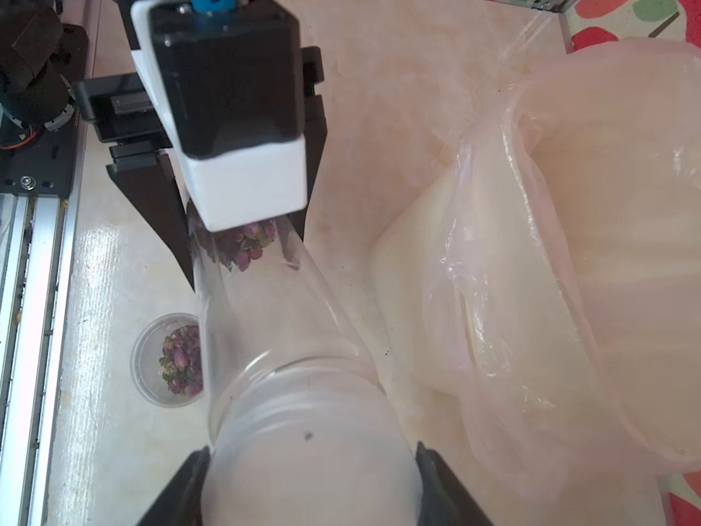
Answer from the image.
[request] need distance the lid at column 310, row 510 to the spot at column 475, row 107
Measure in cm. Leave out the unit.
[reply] 58.7
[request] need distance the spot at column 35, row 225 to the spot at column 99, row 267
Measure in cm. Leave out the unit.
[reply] 7.8
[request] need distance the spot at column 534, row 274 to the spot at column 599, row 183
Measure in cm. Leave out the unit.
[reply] 17.1
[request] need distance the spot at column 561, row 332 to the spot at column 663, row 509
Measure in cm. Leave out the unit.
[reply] 49.9
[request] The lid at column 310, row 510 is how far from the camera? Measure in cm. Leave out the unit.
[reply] 8.3
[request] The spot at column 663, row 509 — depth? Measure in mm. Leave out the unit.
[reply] 511
